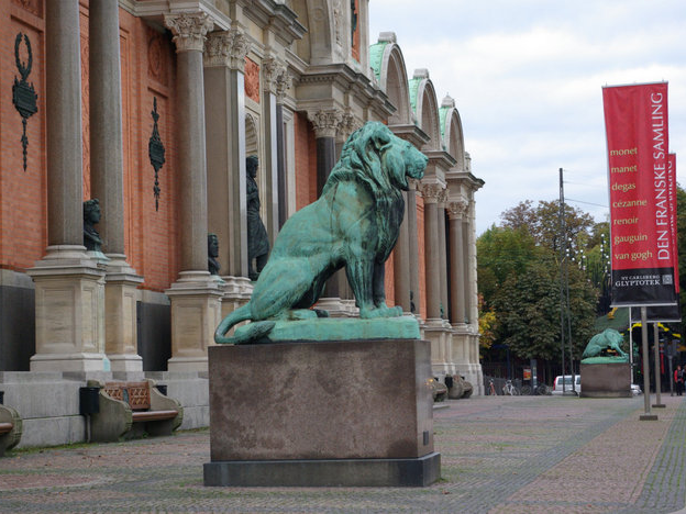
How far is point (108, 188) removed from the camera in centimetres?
2191

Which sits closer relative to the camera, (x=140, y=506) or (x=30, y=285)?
(x=140, y=506)

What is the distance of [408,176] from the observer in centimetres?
1145

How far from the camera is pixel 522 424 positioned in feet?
75.6

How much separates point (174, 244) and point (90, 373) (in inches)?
334

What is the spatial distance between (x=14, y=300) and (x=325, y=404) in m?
11.0

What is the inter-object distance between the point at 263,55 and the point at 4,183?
12617 mm

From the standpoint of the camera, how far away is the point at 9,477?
12.1 m

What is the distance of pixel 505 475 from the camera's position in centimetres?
1184

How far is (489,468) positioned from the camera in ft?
41.4

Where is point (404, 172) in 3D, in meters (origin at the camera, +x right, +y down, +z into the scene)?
(0.54, -0.75, 11.08)

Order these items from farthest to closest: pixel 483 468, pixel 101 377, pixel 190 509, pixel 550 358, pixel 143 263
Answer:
pixel 550 358
pixel 143 263
pixel 101 377
pixel 483 468
pixel 190 509

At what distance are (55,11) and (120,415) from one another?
22.3 feet

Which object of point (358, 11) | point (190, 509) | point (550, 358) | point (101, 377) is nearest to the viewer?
point (190, 509)

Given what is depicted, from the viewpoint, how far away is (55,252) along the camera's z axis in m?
19.7

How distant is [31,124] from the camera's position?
21244 millimetres

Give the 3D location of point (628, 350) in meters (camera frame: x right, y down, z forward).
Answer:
(17.27, 5.69, 75.69)

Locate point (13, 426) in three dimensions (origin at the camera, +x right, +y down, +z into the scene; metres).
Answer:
(-3.91, 2.02, 14.82)

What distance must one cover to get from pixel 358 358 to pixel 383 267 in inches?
45.0

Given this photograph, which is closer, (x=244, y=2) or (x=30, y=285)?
(x=30, y=285)

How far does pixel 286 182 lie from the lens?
3443cm

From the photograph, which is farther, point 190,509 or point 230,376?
point 230,376

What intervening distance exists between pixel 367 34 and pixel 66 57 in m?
24.0
